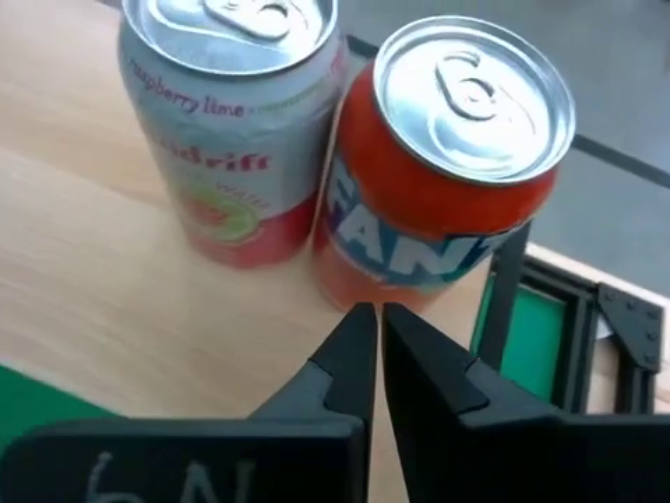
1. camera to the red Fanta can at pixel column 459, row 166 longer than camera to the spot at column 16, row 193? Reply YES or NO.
NO
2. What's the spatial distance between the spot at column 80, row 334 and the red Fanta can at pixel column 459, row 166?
about 175 millimetres
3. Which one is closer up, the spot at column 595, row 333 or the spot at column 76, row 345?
the spot at column 76, row 345
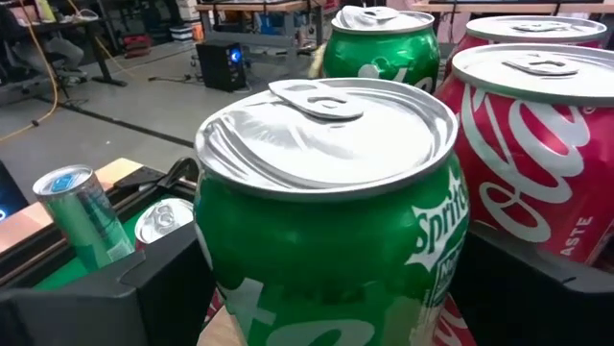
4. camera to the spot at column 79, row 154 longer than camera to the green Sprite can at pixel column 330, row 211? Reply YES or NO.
YES
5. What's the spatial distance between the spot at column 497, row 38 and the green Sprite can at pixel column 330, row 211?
about 126 millimetres
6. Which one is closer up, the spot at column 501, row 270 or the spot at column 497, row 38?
the spot at column 501, row 270
